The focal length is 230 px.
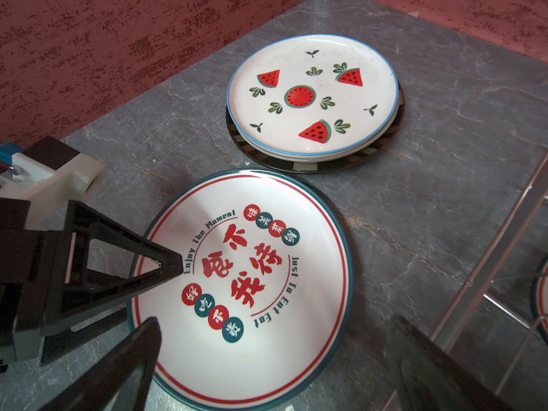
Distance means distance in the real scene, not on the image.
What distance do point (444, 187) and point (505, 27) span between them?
11.74 inches

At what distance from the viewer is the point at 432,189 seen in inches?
9.80

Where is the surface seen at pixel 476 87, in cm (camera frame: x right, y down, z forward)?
(26.8, -14.6, 30.7)

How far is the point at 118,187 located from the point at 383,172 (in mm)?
336

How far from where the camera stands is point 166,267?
168 mm

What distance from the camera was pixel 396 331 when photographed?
8.6 centimetres

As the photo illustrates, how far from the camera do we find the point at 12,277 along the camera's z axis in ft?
0.357

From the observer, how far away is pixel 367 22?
41.1cm

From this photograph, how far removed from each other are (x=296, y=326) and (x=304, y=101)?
23.9 centimetres

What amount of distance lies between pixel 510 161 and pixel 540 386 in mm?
196

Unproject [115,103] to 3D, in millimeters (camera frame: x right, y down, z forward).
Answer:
(-303, -183, 429)

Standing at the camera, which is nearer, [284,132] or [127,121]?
[284,132]

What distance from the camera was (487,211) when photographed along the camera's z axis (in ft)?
0.759

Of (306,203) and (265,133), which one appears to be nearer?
(306,203)

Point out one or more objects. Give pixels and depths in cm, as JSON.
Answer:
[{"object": "dark-rimmed plate", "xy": [300, 166], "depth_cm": 25.0}]

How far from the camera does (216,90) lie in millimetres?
375

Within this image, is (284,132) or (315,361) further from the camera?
(284,132)

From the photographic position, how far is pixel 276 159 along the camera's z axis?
10.14 inches
